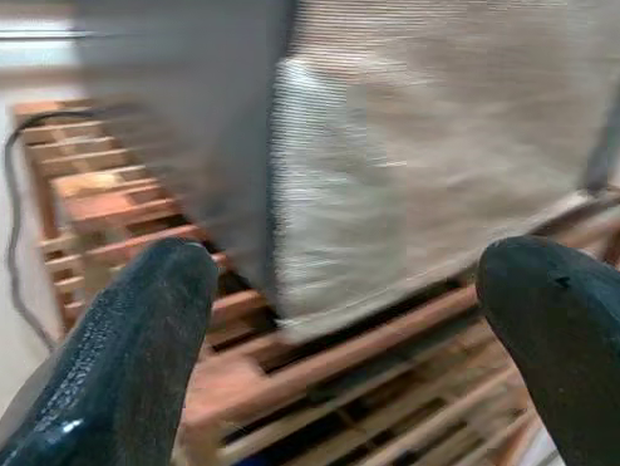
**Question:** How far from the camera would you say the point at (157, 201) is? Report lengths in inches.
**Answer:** 16.3

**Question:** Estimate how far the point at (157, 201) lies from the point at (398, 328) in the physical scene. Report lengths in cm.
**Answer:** 22.0

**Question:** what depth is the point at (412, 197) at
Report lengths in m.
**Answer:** 0.274

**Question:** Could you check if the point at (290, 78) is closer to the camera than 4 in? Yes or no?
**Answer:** no

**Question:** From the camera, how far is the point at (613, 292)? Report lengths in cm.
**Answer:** 7.1

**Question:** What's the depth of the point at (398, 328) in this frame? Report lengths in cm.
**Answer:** 32.4

